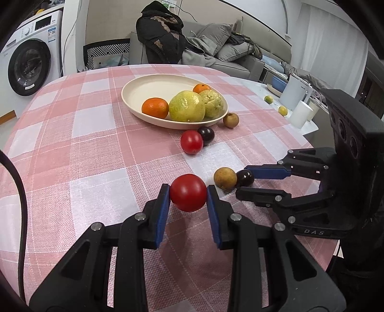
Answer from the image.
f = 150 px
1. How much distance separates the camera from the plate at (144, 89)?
28.1 cm.
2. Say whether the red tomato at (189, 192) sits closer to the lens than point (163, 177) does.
Yes.
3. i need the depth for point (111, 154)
16.5 cm.
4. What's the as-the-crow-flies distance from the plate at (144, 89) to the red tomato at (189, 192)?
25.3 cm.
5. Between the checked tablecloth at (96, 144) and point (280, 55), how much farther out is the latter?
196.9 cm.
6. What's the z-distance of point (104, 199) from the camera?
12.5 cm.
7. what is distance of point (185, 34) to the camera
133.6 cm.
